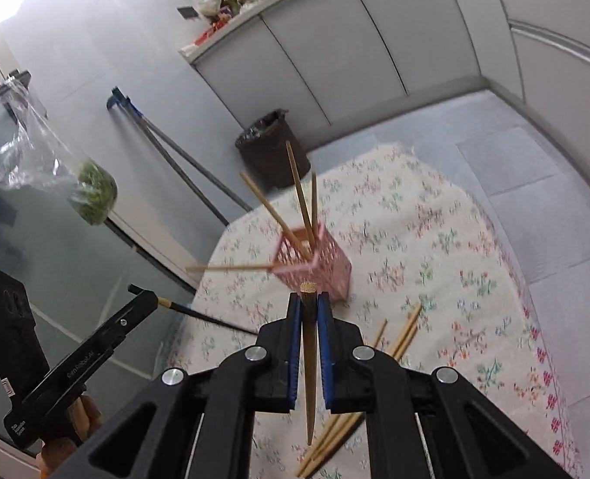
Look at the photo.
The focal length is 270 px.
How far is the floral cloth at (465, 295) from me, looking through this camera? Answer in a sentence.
The z-distance from the camera to the floral cloth at (465, 295) is 27.4 cm.

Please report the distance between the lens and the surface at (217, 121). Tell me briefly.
The camera depth at the surface at (217, 121) is 110.8 cm.

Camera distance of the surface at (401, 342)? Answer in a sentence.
Measured from the camera, the surface at (401, 342) is 28.8 cm away.

